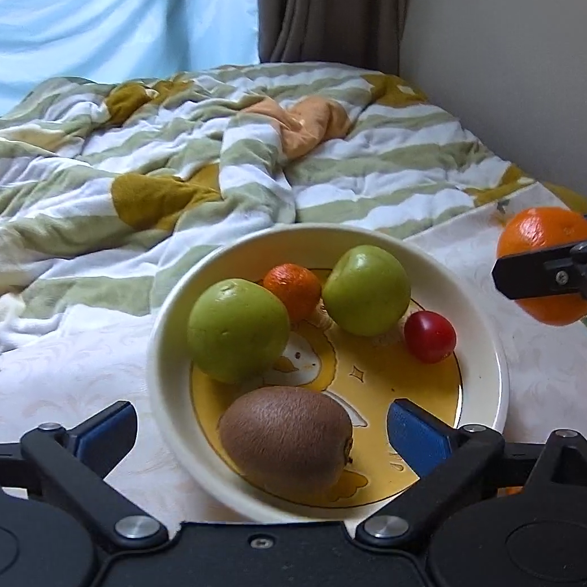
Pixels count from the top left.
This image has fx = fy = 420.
Question: How far should the jaws open to grab the kiwi at (288,439)?
Answer: 2.4 in

Question: The cherry tomato at (430,337) to the kiwi at (288,439), how far?
Answer: 4.2 in

Question: Where along the depth axis is the cream ceramic bowl at (311,245), counting from the camera?
Answer: 10.8 in

Question: the kiwi at (288,439) or the cherry tomato at (430,337) nearer to camera
Answer: The kiwi

